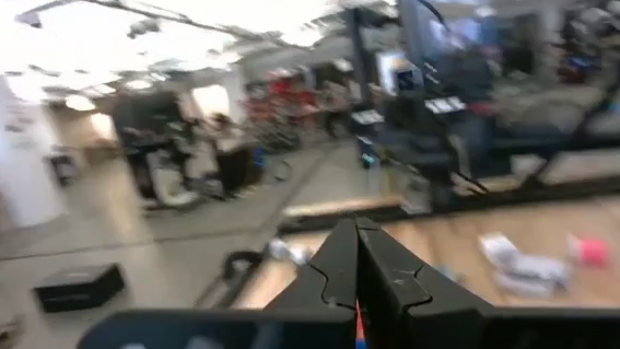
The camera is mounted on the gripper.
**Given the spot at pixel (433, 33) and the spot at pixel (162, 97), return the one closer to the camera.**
spot at pixel (433, 33)

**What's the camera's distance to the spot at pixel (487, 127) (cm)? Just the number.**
97.3

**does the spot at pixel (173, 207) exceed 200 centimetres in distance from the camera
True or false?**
true

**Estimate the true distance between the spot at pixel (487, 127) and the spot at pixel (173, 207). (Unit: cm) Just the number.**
369.1

